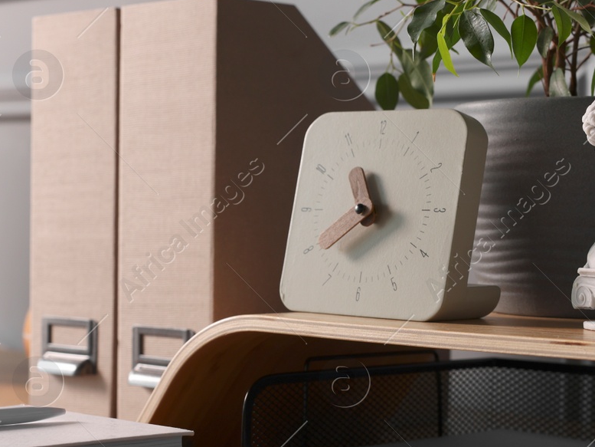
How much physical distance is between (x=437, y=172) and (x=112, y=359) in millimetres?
299

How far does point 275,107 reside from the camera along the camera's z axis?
2.67 ft

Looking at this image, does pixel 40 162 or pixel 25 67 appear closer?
pixel 40 162

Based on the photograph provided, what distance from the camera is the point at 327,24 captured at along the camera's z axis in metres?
1.14

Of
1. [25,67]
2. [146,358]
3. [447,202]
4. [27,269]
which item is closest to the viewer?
[447,202]

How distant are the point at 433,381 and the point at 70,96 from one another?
0.36m

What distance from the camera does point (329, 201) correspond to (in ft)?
2.33

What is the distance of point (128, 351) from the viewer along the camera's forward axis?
0.80 m

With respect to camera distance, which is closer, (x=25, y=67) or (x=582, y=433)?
(x=582, y=433)

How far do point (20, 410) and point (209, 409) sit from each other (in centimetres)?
17

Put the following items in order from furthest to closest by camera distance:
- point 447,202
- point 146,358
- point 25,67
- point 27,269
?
point 27,269 > point 25,67 > point 146,358 > point 447,202

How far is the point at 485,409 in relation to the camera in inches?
34.2

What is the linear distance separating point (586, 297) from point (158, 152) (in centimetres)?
32

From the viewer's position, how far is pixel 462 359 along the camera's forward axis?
932 millimetres

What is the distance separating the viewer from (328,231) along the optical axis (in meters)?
0.70

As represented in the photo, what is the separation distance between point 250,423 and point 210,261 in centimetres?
13

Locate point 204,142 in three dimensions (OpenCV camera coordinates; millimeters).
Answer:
(-68, -59, 769)

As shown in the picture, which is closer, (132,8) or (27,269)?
(132,8)

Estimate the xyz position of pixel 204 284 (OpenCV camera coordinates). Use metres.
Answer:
(-0.07, 0.04, 0.76)

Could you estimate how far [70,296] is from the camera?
84cm

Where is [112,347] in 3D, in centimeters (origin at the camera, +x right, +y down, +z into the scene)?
(-14, 10, 81)

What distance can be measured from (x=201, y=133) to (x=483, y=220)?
0.21m

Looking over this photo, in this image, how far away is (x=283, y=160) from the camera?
0.82 metres
